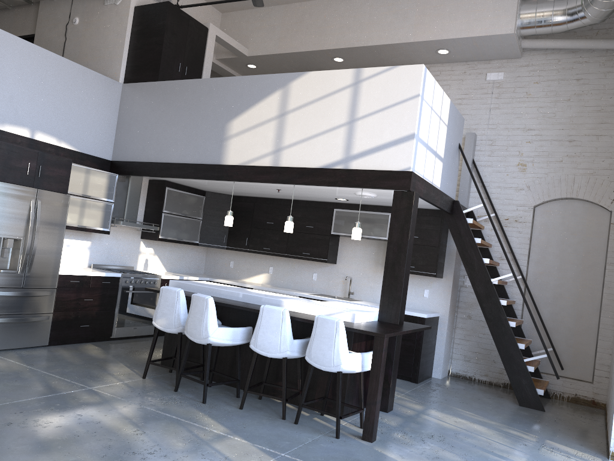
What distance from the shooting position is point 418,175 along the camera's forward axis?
5473 millimetres

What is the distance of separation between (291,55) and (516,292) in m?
5.01

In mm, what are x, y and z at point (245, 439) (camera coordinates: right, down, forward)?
(-458, 1495, 3960)

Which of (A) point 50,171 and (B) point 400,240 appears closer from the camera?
(B) point 400,240

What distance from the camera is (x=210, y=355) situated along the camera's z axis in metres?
4.80

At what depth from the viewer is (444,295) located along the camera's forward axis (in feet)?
24.2

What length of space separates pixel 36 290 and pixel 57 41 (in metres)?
4.41

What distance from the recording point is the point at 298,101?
605 centimetres

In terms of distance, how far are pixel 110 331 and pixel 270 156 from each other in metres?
3.11

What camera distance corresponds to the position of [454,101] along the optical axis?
7964mm

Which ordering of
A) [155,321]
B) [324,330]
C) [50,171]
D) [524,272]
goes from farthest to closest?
1. [524,272]
2. [50,171]
3. [155,321]
4. [324,330]

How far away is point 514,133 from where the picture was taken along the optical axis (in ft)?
24.6

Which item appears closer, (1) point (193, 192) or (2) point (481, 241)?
(2) point (481, 241)

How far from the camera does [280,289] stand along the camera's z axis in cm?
809

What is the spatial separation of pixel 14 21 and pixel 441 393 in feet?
29.6

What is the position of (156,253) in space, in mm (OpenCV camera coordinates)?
(-2378, 234, 8385)

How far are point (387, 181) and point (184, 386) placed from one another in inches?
113

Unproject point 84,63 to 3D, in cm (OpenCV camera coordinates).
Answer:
(-330, -260, 789)

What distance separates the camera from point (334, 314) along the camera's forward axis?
4.95 metres

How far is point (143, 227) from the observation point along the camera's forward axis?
24.3ft

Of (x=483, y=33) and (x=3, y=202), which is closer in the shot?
(x=3, y=202)

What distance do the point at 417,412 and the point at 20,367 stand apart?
154 inches

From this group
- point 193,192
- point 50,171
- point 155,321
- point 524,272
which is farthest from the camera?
point 193,192
